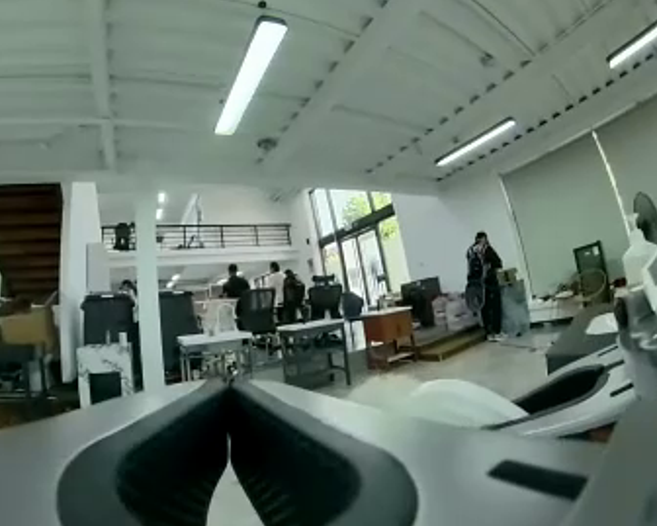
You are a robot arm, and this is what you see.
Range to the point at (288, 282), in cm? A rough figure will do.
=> The camera is 436 centimeters from the point at (288, 282).
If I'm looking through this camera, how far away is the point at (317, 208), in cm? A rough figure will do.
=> 603 centimeters.
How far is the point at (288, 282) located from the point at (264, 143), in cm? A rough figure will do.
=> About 226 centimeters apart.
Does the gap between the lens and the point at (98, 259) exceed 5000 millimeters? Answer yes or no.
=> No.
